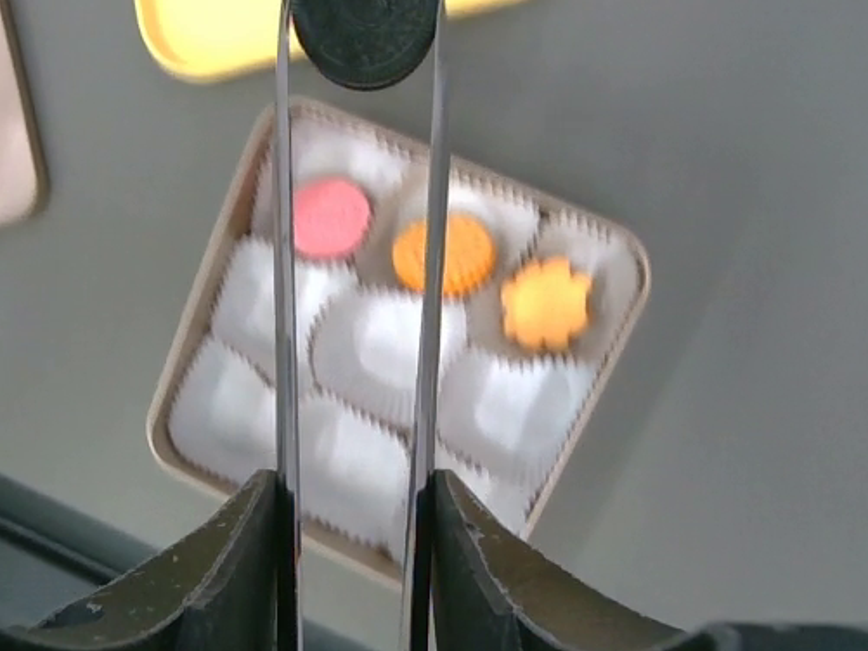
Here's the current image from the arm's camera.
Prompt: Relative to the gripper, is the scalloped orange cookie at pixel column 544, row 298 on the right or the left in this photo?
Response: Right

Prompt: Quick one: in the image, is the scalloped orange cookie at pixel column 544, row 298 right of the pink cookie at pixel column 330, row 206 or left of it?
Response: Right

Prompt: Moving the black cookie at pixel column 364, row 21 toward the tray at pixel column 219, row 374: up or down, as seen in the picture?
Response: Down

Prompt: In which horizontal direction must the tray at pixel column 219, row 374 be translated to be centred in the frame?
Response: Right

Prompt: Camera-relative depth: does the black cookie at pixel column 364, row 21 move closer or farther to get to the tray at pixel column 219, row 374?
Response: Farther

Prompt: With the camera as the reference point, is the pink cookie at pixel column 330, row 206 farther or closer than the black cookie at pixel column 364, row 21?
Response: Farther

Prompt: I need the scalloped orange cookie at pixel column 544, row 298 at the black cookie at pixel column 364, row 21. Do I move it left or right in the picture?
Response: Left

